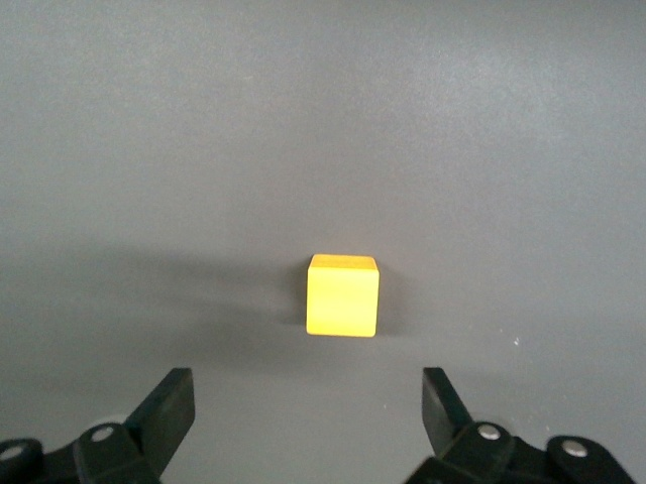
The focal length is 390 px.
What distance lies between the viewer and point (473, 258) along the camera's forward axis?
32.2 cm

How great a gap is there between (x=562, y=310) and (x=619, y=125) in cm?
15.4

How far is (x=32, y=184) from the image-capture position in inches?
12.63

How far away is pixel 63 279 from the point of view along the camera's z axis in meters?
0.33

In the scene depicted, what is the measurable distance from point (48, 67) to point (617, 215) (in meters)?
0.47

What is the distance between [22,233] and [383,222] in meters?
0.30

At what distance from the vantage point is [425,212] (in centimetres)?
31.7

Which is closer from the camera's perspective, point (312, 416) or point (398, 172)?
point (398, 172)

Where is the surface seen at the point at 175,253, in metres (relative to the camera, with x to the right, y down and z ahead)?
(-0.127, 0.008, 0.328)

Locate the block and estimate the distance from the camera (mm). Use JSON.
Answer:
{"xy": [342, 295], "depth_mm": 281}

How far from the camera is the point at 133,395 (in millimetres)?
350

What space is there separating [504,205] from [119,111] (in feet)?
1.04

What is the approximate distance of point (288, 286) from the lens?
33.0 centimetres

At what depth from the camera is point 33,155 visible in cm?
31.7

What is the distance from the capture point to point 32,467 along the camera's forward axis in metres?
0.10

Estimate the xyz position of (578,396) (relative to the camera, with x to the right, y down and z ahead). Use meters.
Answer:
(0.223, 0.135, 0.340)

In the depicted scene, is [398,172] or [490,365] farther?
[490,365]
